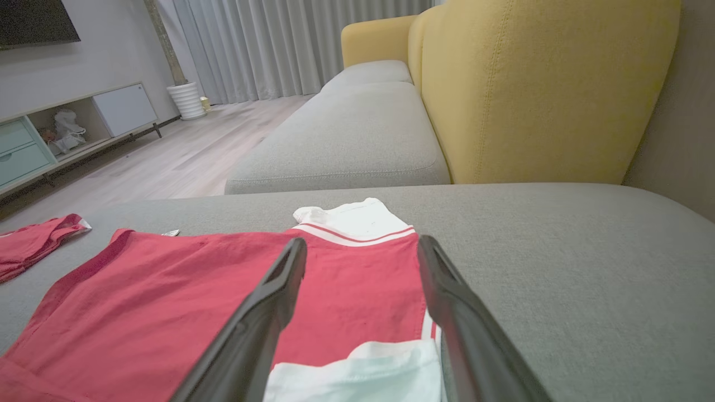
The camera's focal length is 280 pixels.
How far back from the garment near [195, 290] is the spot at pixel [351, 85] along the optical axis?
1.21 metres
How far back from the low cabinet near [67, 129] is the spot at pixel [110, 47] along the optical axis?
0.41 metres
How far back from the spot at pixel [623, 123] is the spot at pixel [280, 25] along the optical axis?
2.78 metres
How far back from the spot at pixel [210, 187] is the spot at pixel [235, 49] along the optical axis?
1.93 metres
